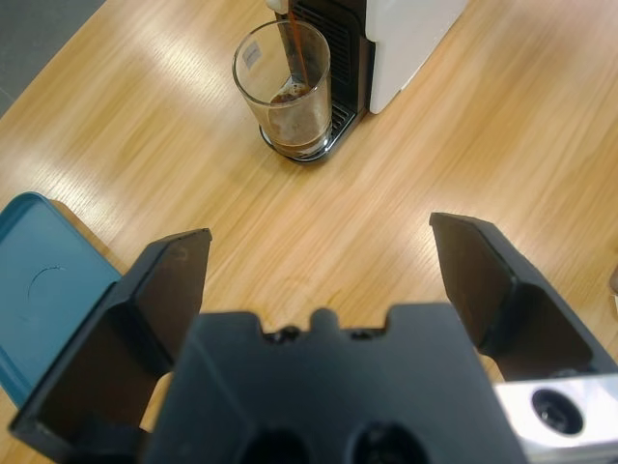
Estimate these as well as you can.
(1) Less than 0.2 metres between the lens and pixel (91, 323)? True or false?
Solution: true
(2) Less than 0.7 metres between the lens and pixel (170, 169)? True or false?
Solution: true
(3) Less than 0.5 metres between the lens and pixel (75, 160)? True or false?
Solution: true
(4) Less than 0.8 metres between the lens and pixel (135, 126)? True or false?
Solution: true
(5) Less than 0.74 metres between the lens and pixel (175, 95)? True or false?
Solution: true
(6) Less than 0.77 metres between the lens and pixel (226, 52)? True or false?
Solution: true
